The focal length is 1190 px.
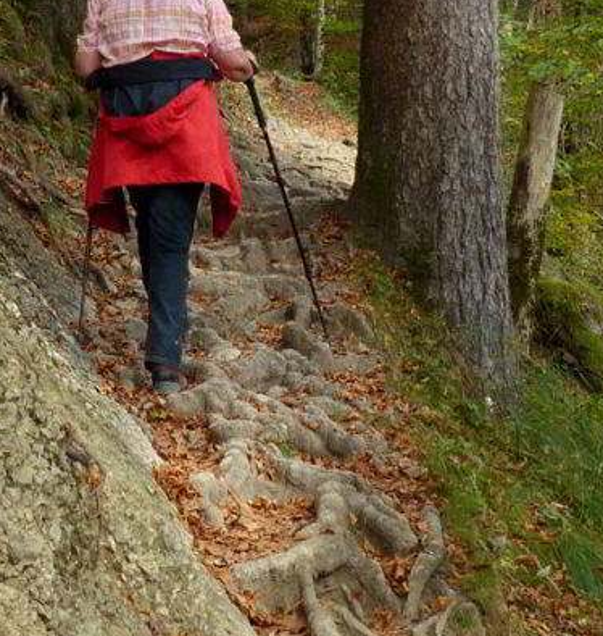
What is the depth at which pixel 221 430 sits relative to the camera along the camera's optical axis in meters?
6.13

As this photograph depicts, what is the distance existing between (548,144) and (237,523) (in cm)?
631

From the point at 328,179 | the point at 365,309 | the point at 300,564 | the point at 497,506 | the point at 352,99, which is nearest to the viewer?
the point at 300,564

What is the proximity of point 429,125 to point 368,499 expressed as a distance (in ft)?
9.46

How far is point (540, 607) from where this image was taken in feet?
19.2

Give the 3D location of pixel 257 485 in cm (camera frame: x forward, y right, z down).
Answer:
(590, -22, 83)

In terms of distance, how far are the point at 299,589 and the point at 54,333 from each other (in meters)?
1.89

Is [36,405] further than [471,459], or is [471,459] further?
[471,459]

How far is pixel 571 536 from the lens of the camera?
6.42 m

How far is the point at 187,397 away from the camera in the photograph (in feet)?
20.9

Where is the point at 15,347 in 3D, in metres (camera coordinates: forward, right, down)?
(5.29, -1.28, 0.13)

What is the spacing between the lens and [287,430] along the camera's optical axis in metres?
6.37

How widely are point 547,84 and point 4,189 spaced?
5656 mm

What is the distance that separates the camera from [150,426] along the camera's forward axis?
606cm

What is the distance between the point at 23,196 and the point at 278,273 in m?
2.01

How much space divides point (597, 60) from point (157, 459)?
23.0 feet

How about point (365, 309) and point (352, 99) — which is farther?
point (352, 99)

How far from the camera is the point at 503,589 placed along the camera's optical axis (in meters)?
5.77

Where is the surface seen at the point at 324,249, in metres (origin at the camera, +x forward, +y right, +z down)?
(8.30, 0.16, -0.48)

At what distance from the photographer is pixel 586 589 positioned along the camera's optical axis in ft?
20.1

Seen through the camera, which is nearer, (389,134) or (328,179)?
(389,134)

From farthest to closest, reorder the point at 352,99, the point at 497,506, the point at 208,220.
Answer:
the point at 352,99
the point at 208,220
the point at 497,506

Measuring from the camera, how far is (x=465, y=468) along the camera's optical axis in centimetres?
656
